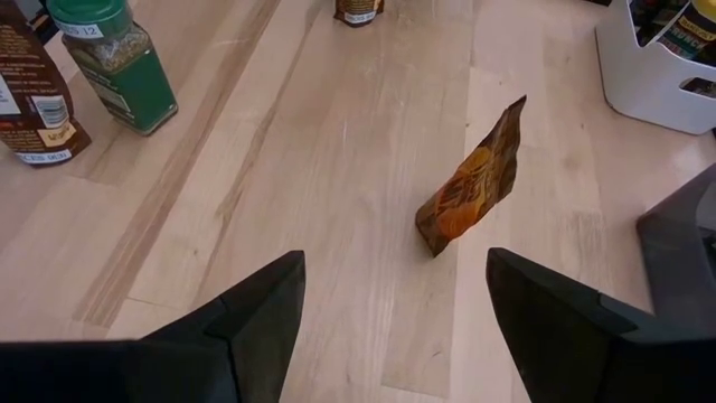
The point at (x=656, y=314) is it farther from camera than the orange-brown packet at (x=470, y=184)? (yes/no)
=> Yes.
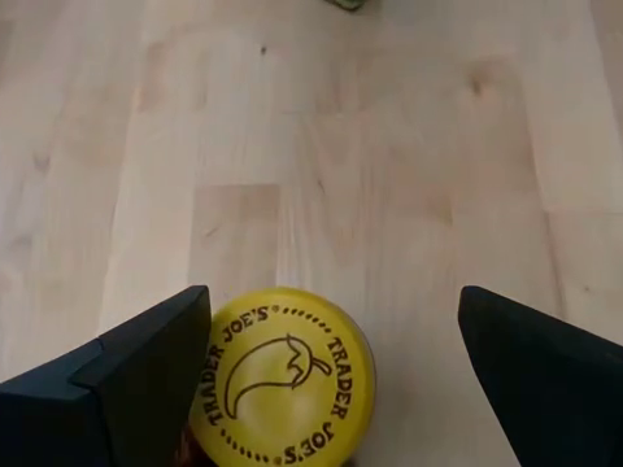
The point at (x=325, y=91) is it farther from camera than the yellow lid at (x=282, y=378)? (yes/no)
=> Yes.
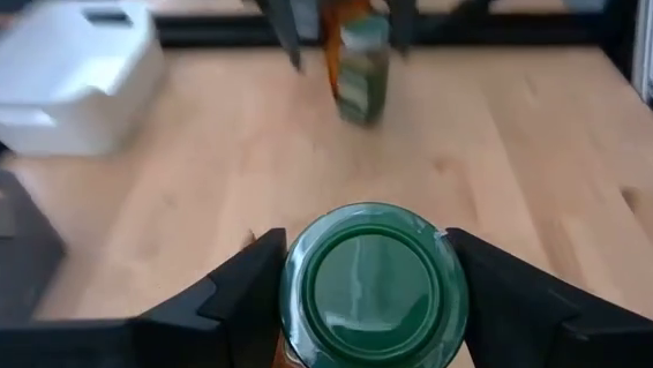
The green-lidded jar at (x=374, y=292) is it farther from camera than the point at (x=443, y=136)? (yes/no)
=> No.
